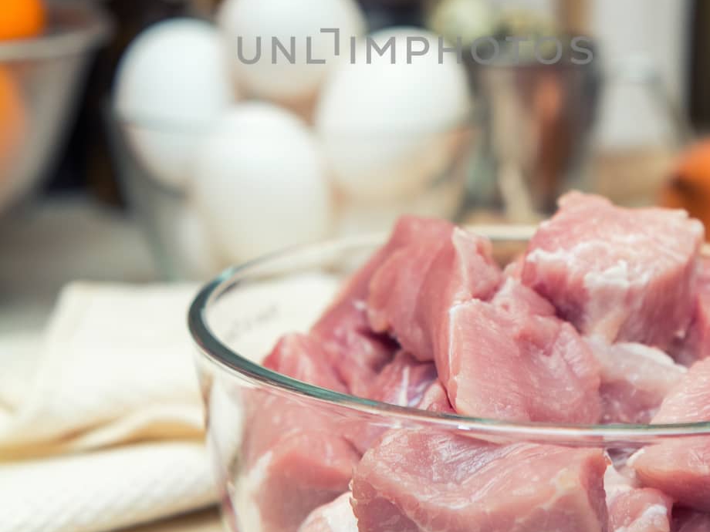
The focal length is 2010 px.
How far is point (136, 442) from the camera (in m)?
0.584
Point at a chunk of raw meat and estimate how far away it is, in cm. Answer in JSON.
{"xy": [488, 529], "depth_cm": 45.5}
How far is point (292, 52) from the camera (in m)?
0.708
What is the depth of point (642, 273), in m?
0.506
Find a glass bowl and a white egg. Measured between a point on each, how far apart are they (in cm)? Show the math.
Glass bowl: pixel (347, 214), depth ≈ 69.3 cm
White egg: pixel (172, 95), depth ≈ 70.1 cm
Offset across the image ≈ 7.4 cm
Depth offset = 70.1 - 69.3 = 0.8 cm
Straight-line distance = sqrt(offset across the image^2 + depth offset^2) = sqrt(7.4^2 + 0.8^2) = 7.4 cm
